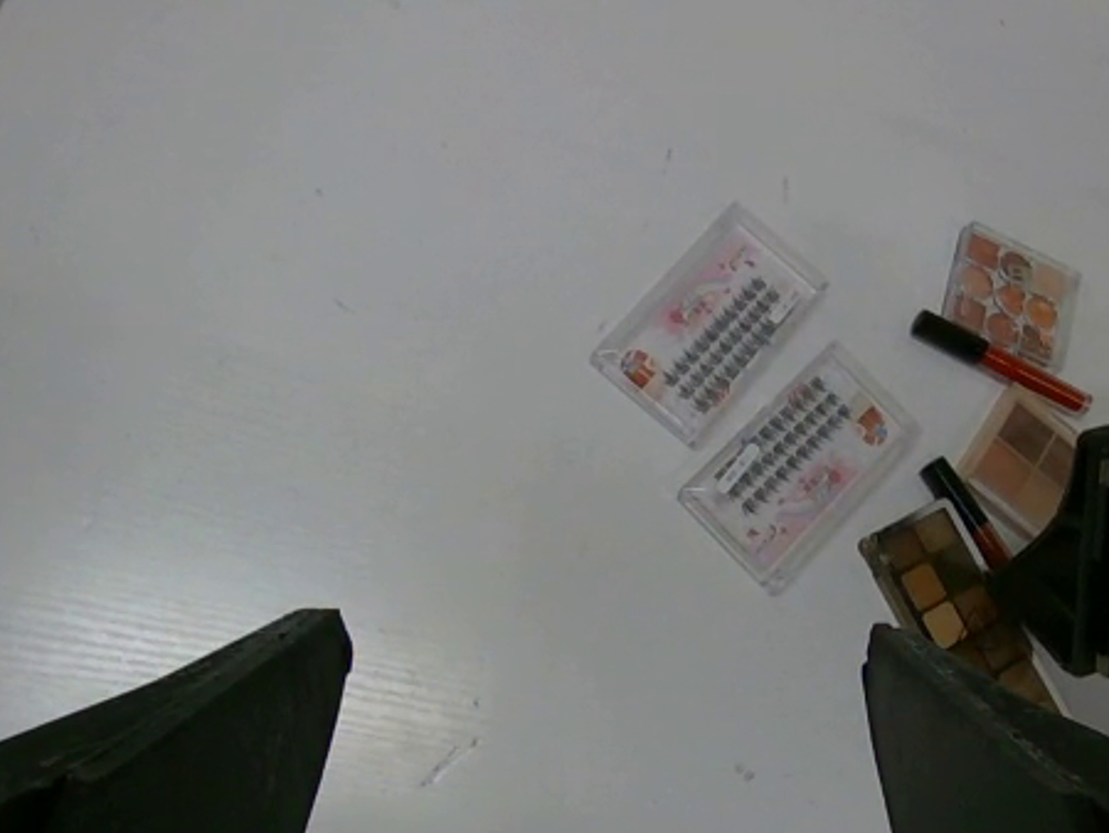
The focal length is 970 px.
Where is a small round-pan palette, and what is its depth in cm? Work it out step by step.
Pixel: (1009, 294)
Opposite edges: (951, 267), (1071, 325)
Span in pixels = √((1071 - 951)² + (325 - 267)²) = 133 px
Physical span ≈ 7.5 cm
Distance = focal length × physical span / span in pixels = 970 × 7.5 / 133 = 54.7 cm
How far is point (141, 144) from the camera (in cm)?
42.0
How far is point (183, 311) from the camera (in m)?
0.405
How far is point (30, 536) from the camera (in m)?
0.368
